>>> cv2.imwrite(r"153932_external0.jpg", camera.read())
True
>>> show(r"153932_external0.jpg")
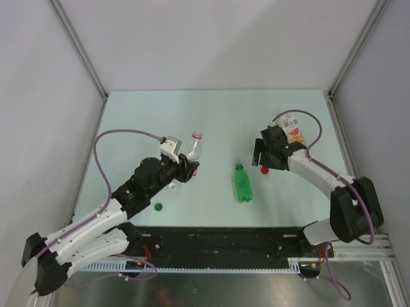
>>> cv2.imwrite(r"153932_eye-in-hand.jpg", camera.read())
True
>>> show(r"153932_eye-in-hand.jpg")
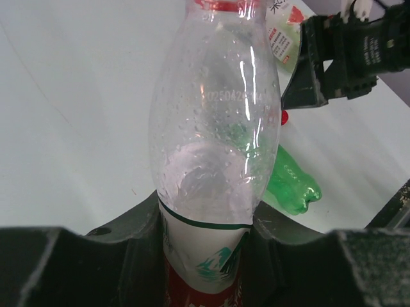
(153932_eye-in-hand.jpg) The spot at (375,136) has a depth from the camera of 19.7 in.
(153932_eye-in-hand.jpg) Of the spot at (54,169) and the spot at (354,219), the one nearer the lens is the spot at (54,169).
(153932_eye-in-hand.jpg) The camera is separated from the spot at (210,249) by 3.2 in.
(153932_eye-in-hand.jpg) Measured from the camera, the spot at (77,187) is 12.5 in away.
